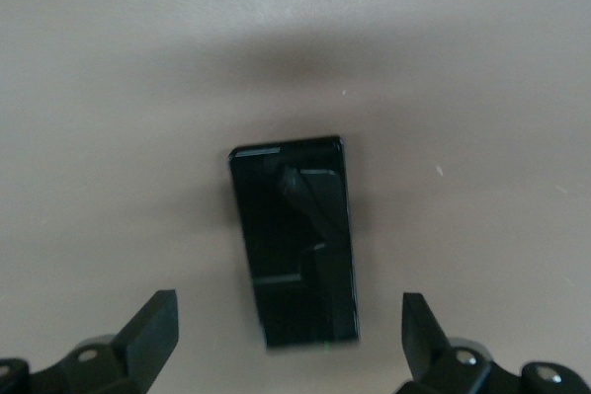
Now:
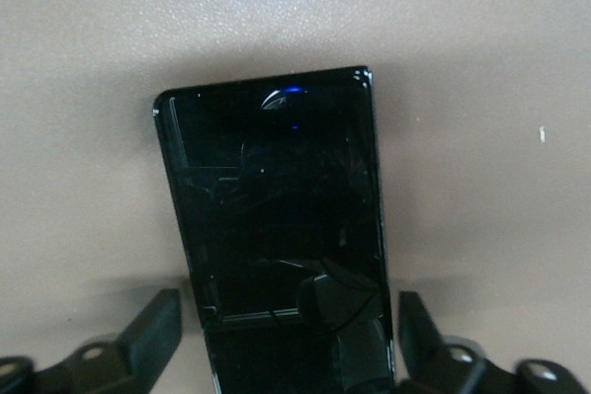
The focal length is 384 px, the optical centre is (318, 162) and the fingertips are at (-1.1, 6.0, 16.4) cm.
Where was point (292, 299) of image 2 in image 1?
[295, 266]
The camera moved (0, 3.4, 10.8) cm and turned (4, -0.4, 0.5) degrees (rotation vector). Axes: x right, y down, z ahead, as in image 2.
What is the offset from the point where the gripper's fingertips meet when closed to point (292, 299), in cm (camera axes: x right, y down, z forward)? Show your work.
Match in image 1: (295, 266)
Lens distortion: small
Without the rotation = (295, 266) rotated by (-4, 0.4, -0.5) degrees = (298, 296)
Parallax in x = 298 − 292 = 6 px, too small to triangulate
Depth ≈ 13.6 cm
Right of the camera = (x − centre x) × depth ÷ focal length = (292 − 318) × 13.6 ÷ 384 = -0.9 cm
Down from the camera = (y − centre y) × depth ÷ focal length = (299 − 162) × 13.6 ÷ 384 = 4.9 cm
From the fingertips = (right, down, depth) − fingertips = (-0.9, 4.9, 13.6) − (-1.1, 6.0, 16.4) = (0.2, -1.1, -2.8) cm
If I closed now, would that point be between the fingertips? maybe
